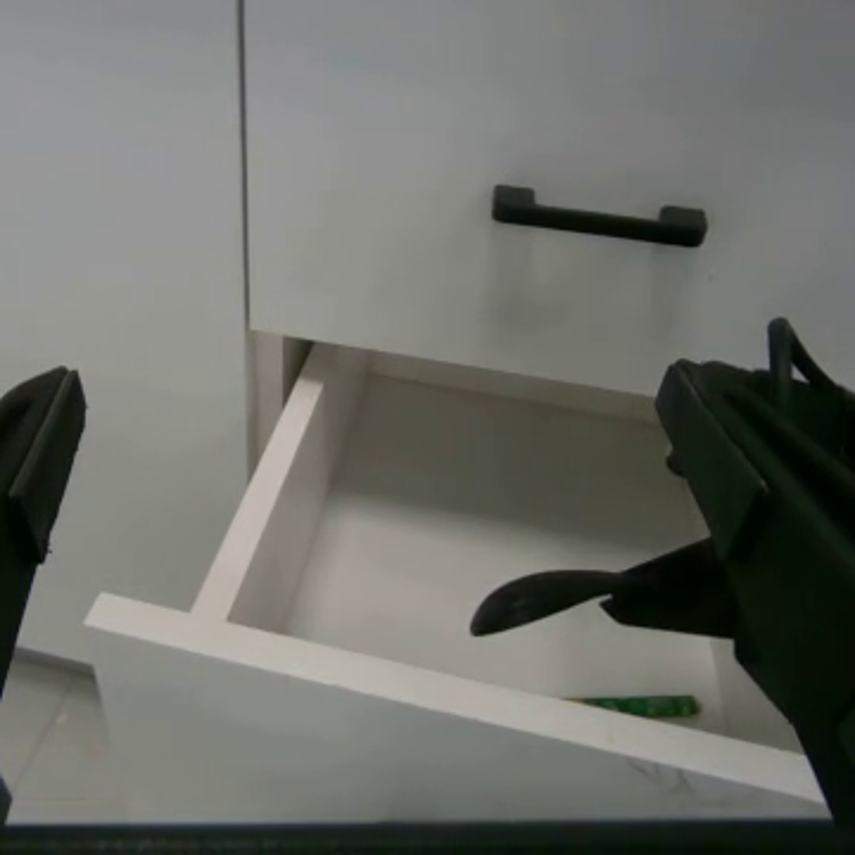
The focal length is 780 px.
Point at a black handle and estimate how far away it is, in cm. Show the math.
Location: (680, 229)
Edges: (495, 204), (707, 230)
Span in the image = √((707 − 495)² + (230 − 204)²) = 214 px
Physical span ≈ 10.1 cm
Distance from the camera = focal length × physical span ÷ span in the image = 780 × 10.1 ÷ 214 = 36.8 cm
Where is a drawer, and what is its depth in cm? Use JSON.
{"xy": [309, 699], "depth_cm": 31.9}
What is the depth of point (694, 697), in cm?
50.0
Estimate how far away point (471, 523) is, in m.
0.598
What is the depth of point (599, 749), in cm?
29.5
